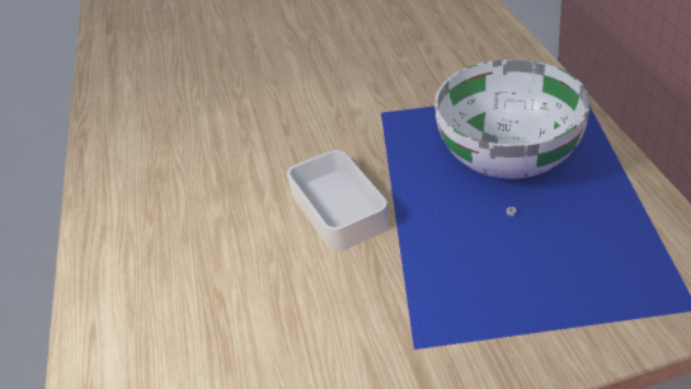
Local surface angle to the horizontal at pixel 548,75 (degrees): 86
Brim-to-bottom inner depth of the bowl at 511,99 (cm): 9
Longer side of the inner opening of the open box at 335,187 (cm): 13
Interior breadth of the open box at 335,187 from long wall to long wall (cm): 7
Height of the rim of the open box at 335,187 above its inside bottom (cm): 3
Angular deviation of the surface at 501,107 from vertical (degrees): 40
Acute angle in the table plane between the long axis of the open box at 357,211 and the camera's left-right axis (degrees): 64
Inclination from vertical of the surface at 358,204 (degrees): 90
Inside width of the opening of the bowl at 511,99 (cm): 18
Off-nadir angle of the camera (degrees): 50
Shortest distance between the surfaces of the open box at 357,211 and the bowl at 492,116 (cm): 10
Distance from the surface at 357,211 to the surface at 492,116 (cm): 23
